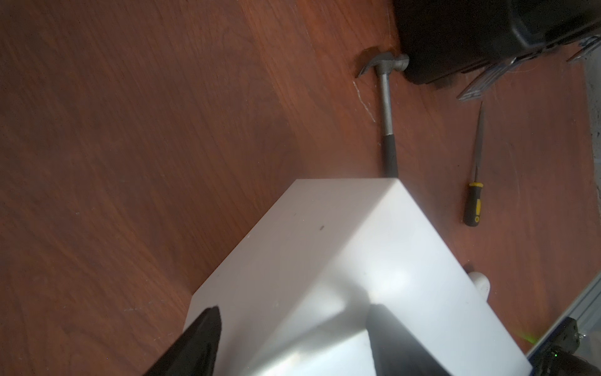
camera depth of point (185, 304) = 8.1 inches
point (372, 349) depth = 3.6 inches
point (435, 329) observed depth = 4.7 inches
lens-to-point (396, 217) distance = 4.2 inches
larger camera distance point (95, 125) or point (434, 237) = point (95, 125)
